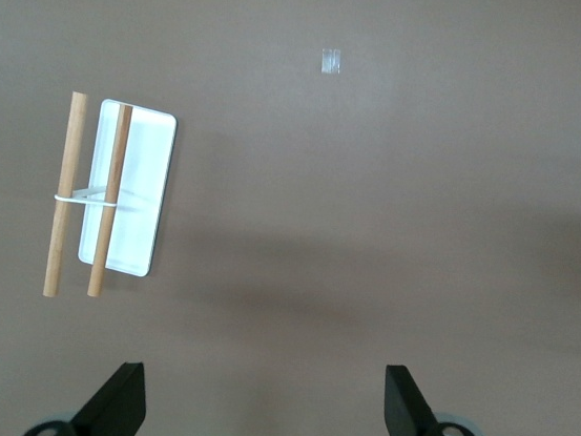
What is the direct line distance between the point at (491, 162) and the point at (225, 166) (centimeters)?
37.1 cm
Camera distance of the point at (35, 350) (centimeters)?
63.9 cm
Estimate how far the point at (171, 7) lies from the point at (35, 350) in the physical scene. Answer in centimeters.
55.7 cm
Does the point at (135, 415) or the point at (491, 162) sit farther from the camera?
the point at (491, 162)
Looking at this photo, what's the depth of the point at (298, 35) (centimeters)?
54.5 cm
What's the distance to the point at (225, 166) from the camera position (centimeters)?
57.8 cm
Give the depth of the point at (578, 305) relative to the camera. Answer in centimeters.
58.9 cm
